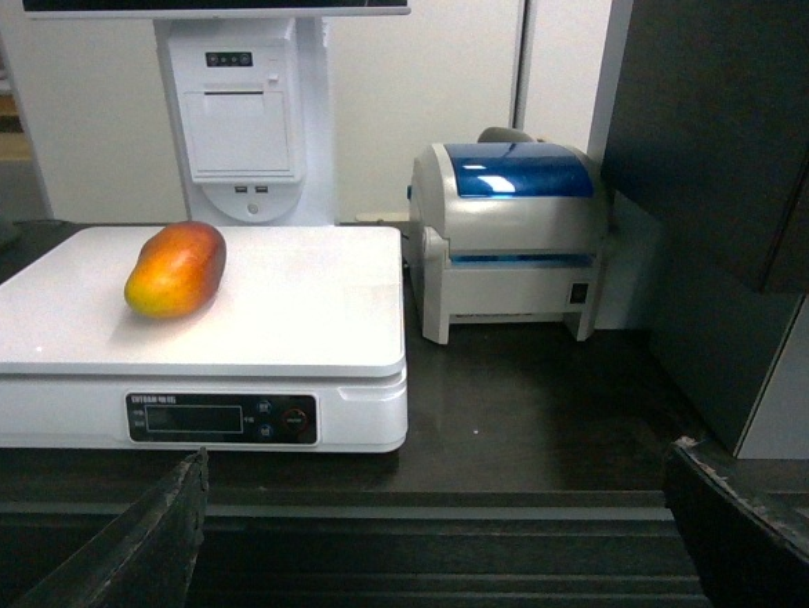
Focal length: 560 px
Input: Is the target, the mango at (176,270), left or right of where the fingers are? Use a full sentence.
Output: The mango at (176,270) lies to the gripper's left.
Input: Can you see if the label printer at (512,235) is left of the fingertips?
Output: No.
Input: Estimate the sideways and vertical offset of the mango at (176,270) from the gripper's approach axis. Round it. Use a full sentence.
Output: The in-plane displacement from the gripper axis to the mango at (176,270) amounts to 16 cm to the left and 9 cm down.
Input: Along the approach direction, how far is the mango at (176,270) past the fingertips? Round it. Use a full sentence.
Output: The approach depth from the fingertips to the mango at (176,270) is about 30 cm.
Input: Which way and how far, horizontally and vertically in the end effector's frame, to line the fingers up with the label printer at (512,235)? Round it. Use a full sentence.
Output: The in-plane displacement from the gripper axis to the label printer at (512,235) amounts to 11 cm to the right and 10 cm down.
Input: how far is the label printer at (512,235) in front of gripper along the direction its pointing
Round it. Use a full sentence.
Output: Moving straight along its axis, the tool tip reaches the level of the label printer at (512,235) after 41 cm.
